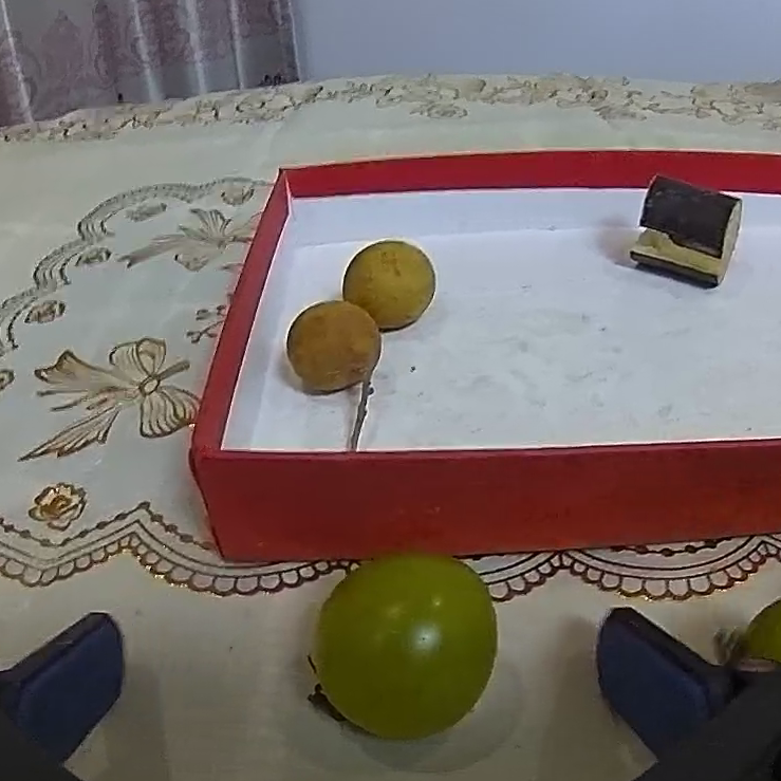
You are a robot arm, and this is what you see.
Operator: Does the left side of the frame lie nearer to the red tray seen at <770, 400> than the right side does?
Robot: No.
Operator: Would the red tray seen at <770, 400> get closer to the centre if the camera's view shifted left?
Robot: No.
